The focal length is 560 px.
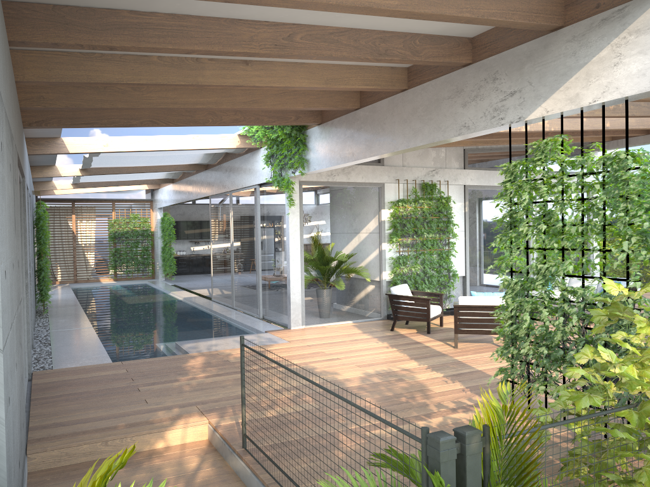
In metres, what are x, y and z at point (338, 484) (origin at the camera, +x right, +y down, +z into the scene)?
(0.06, 1.11, 2.60)

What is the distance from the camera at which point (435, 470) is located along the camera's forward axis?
2.13 m

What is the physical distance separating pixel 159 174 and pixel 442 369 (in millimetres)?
12541

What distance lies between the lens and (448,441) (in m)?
2.24

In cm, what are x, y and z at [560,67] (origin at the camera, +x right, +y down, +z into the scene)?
(197, -147, 471)

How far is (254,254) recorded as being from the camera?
1167 cm

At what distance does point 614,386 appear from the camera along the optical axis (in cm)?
279

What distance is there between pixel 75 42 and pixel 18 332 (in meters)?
2.11

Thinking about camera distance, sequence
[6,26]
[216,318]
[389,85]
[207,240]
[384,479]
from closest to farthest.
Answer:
[384,479] → [6,26] → [389,85] → [216,318] → [207,240]

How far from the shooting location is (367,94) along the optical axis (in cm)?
751

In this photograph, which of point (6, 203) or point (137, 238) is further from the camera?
point (137, 238)

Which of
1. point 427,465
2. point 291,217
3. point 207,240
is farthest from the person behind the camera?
point 207,240

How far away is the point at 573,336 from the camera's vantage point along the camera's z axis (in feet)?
15.8

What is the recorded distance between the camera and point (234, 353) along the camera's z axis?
8.12 meters

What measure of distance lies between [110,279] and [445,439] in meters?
21.0

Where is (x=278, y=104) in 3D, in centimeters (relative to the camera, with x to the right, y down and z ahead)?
(-59, -177, 717)

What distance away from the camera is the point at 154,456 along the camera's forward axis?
4869mm

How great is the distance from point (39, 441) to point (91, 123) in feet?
13.5

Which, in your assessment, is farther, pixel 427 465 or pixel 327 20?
pixel 327 20

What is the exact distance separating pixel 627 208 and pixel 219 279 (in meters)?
11.0

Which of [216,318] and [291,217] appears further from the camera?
[216,318]

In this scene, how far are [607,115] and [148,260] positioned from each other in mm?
17499

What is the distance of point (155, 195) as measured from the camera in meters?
21.4
